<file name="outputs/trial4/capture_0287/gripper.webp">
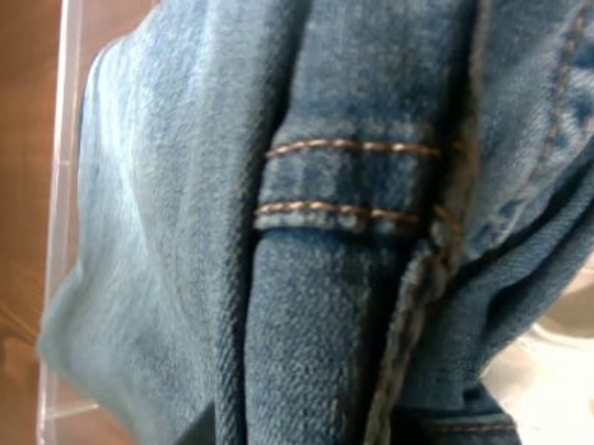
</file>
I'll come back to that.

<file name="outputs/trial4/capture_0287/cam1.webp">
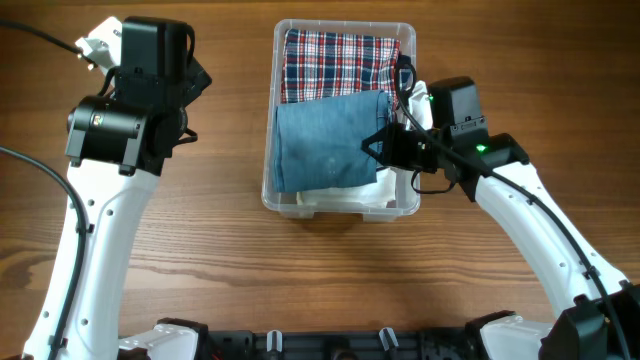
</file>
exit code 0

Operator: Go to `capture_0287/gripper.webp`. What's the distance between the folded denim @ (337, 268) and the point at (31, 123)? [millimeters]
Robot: ~634 mm
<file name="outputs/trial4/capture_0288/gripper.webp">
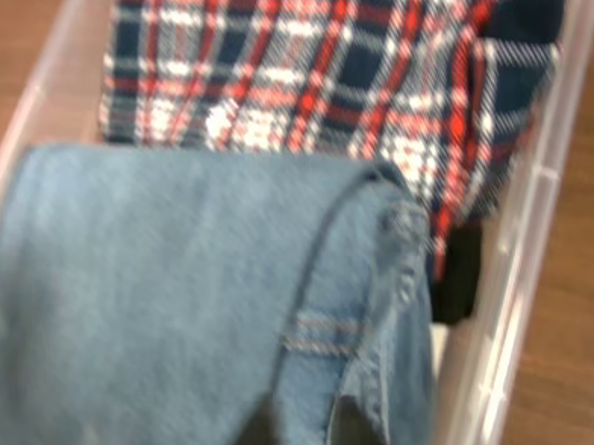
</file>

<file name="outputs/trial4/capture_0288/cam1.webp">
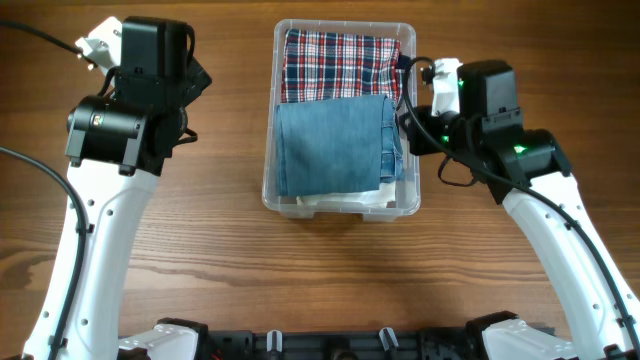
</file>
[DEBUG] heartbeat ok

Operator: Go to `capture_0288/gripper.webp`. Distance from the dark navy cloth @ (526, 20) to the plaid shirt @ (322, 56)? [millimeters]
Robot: ~90 mm
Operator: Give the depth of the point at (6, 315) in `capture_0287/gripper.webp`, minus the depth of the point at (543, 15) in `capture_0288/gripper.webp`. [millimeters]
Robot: 460 mm
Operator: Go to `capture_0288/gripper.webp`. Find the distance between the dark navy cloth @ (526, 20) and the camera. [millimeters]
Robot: ~187 mm
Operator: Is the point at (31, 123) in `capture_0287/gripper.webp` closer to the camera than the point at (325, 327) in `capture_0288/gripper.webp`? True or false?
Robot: false
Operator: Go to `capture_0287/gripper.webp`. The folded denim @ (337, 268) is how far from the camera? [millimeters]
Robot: ~63 mm
